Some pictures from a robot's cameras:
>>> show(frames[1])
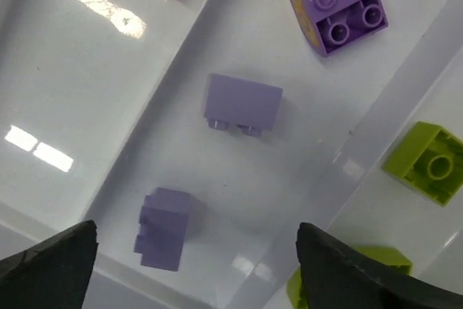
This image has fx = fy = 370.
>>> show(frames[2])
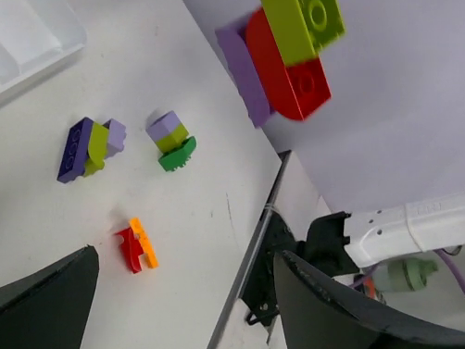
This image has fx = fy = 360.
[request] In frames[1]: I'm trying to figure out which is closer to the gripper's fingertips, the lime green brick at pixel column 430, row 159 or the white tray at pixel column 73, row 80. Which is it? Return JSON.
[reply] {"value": "white tray"}
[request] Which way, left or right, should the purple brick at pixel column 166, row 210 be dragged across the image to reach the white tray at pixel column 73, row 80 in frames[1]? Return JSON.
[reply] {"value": "left"}
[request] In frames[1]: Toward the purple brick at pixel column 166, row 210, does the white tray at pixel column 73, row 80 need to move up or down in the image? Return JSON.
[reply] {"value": "down"}
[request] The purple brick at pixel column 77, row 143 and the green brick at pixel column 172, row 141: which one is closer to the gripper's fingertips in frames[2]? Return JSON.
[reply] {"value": "purple brick"}
